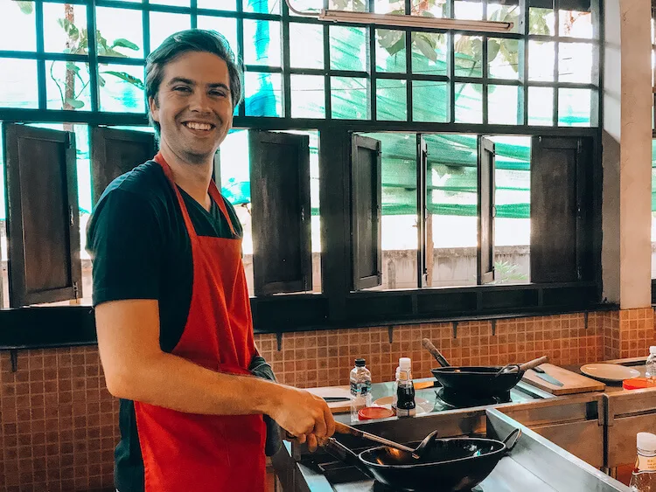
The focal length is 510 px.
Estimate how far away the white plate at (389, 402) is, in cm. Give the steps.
Edge pixels: (374, 400), (433, 408)
Physical size: about 25.3 cm
Size in pixels = sqrt((433 - 374)^2 + (408 - 400)^2) = 60 px
Depth = focal length * physical size / size in pixels = 510 * 25.3 / 60 = 215.1 cm
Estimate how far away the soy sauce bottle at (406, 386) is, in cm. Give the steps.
Edge pixels: (405, 357), (405, 416)
Physical size: about 22.3 cm
Size in pixels = 416 - 357 = 59 px
Depth = focal length * physical size / size in pixels = 510 * 22.3 / 59 = 192.8 cm
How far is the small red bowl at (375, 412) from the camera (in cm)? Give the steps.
Edge pixels: (357, 414), (393, 411)
Physical size: about 14.0 cm
Size in pixels = sqrt((393 - 357)^2 + (414 - 411)^2) = 36 px
Depth = focal length * physical size / size in pixels = 510 * 14.0 / 36 = 198.3 cm
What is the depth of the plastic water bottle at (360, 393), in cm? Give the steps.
Edge pixels: (357, 358), (358, 420)
Physical size: about 26.4 cm
Size in pixels = sqrt((358 - 357)^2 + (420 - 358)^2) = 62 px
Depth = focal length * physical size / size in pixels = 510 * 26.4 / 62 = 217.2 cm
